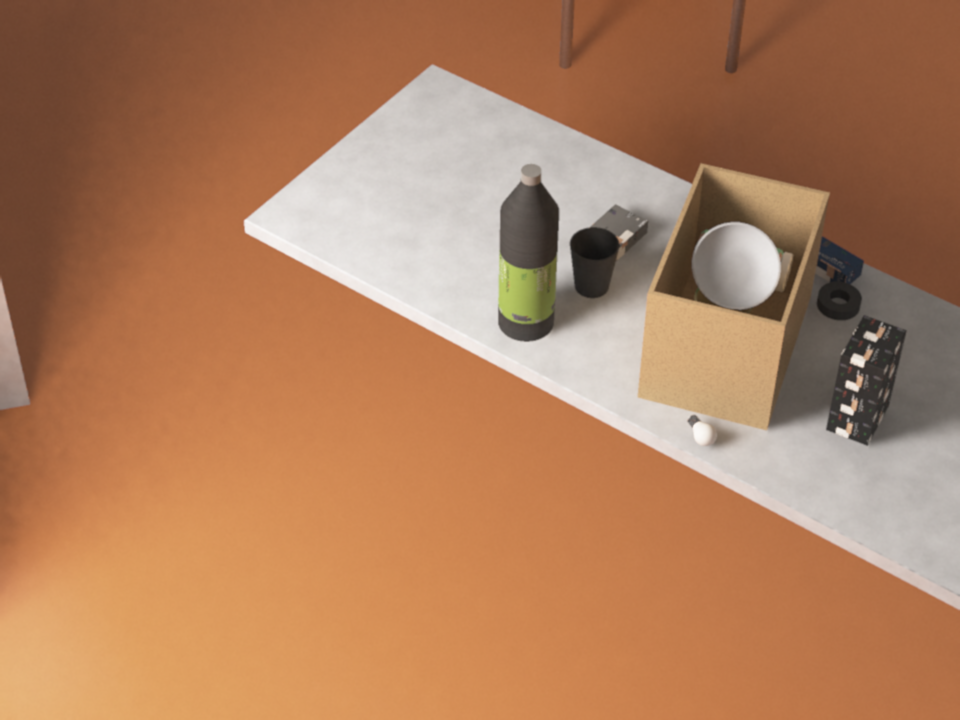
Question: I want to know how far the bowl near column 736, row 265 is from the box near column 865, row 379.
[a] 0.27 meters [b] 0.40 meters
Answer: [a] 0.27 meters

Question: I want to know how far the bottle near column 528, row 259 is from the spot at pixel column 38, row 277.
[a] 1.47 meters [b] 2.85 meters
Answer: [a] 1.47 meters

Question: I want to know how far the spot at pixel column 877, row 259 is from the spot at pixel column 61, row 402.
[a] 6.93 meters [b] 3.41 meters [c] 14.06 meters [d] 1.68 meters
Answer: [d] 1.68 meters

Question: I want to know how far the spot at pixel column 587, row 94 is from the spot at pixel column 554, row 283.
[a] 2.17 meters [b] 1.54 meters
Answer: [b] 1.54 meters

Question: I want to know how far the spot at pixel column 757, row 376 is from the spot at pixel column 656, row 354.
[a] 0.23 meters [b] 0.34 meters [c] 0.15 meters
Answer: [c] 0.15 meters

